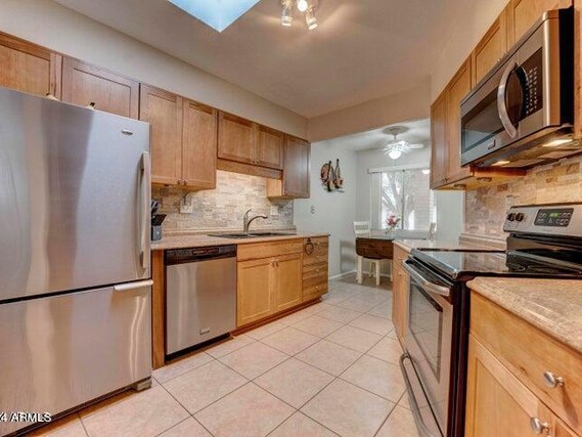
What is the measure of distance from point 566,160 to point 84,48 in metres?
3.09

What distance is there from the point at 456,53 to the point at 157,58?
248 cm

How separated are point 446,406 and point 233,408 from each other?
1147 millimetres

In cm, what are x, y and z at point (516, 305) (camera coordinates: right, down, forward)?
(58, 22, 64)

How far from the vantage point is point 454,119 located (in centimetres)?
175

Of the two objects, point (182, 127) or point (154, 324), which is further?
point (182, 127)

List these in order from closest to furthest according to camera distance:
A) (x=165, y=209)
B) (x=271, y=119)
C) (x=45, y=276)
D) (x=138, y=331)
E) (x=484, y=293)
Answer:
1. (x=484, y=293)
2. (x=45, y=276)
3. (x=138, y=331)
4. (x=165, y=209)
5. (x=271, y=119)

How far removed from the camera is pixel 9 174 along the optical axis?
1.29 metres

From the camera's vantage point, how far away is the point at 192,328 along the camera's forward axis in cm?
210

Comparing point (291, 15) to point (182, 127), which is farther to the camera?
point (182, 127)

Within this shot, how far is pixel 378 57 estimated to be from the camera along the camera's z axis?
2.31 meters

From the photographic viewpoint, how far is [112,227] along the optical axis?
5.11 feet

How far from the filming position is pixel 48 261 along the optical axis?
1379 millimetres

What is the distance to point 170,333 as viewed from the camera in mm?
1981

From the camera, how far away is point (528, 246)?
124 cm

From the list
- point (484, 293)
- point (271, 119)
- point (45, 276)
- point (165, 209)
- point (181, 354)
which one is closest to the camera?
point (484, 293)

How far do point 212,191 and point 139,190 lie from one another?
49.6 inches

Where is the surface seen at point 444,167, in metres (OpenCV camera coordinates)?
(1.18, -0.39, 1.94)

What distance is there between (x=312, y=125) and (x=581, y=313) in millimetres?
3588

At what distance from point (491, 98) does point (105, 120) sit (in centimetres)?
205

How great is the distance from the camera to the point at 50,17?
6.02ft

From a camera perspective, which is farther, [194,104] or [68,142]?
[194,104]

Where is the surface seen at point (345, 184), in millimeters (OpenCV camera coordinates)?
(1048, -647, 4930)
